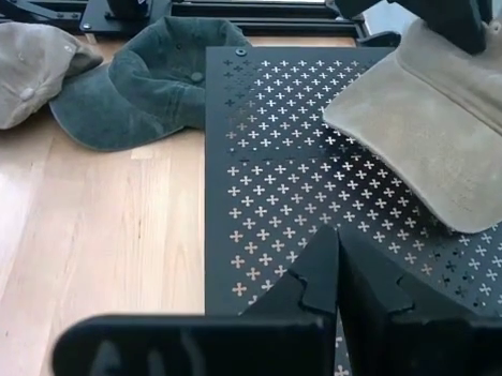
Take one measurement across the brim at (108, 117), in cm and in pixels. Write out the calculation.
Actual size ≈ 11.8 cm
Edges: (65, 79), (141, 145)
Apparent size = sqrt((141 - 65)^2 + (145 - 79)^2) = 101 px
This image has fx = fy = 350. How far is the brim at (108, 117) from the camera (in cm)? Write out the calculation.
Depth = focal length * actual size / apparent size = 350 * 11.8 / 101 = 40.9 cm
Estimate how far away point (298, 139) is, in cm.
24.6
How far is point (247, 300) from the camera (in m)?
0.181
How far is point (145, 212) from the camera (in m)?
0.370
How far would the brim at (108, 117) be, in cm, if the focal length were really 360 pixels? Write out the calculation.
Depth = focal length * actual size / apparent size = 360 * 11.8 / 101 = 42.1 cm
